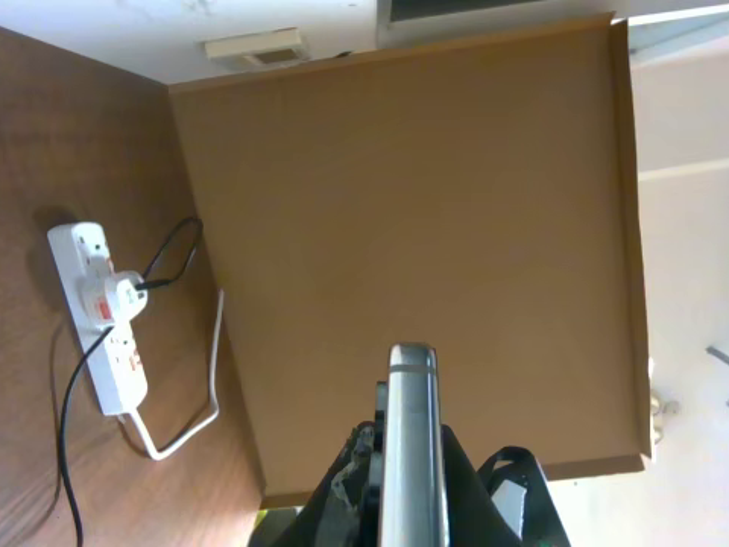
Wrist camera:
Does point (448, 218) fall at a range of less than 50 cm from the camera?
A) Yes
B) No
B) No
